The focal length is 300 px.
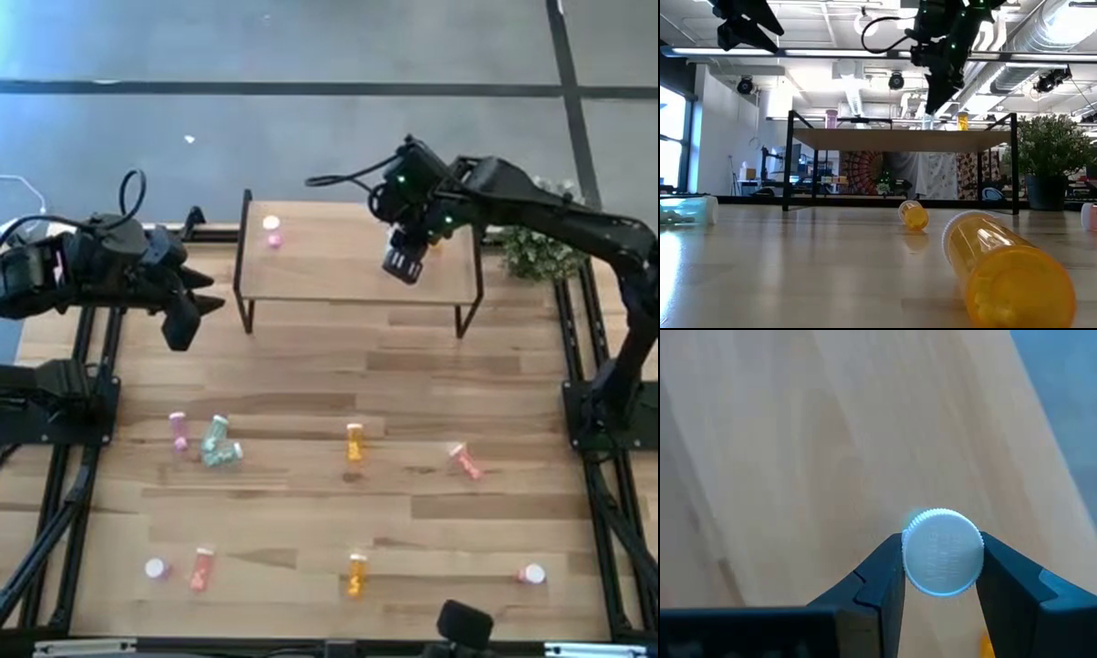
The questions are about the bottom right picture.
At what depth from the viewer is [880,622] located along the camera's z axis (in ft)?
0.201

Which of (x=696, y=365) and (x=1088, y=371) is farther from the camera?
(x=1088, y=371)

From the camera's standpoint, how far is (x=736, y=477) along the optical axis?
159 mm

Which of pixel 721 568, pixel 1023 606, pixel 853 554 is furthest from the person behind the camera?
pixel 721 568

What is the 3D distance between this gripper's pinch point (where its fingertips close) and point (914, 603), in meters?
0.061

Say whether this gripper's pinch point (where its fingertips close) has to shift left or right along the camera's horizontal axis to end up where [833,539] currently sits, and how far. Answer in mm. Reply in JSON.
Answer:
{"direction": "left", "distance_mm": 46}

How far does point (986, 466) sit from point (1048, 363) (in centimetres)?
143.7

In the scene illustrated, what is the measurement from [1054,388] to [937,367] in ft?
4.550

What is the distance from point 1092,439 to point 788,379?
1.495 m

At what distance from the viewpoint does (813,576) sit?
0.510 feet

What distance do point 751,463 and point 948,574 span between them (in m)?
0.118

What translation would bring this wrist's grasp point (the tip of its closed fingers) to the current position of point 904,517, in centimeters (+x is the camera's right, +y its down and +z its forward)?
(-0.9, -0.6, 5.1)

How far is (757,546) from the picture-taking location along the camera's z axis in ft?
0.513

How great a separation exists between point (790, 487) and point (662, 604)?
0.223 meters

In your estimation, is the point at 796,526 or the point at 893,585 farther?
the point at 796,526

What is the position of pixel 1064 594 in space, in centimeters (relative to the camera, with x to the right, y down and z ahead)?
(4.0, 2.1, 5.8)

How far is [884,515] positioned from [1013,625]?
0.097 m

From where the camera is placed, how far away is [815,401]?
162mm

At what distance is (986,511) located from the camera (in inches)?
6.32

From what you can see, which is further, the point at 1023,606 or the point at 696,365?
the point at 696,365

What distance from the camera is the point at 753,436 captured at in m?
0.160

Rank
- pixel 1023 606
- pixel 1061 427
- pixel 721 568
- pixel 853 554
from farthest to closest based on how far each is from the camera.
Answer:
pixel 1061 427
pixel 721 568
pixel 853 554
pixel 1023 606

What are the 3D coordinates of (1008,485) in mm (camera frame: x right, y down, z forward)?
(75, -5, 163)

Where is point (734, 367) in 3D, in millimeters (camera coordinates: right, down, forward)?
(-74, -66, 163)

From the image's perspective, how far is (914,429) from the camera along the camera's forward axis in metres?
0.163

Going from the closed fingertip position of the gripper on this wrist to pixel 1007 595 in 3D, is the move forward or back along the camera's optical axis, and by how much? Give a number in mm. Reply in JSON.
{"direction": "back", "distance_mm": 36}

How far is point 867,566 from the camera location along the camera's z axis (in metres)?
0.078
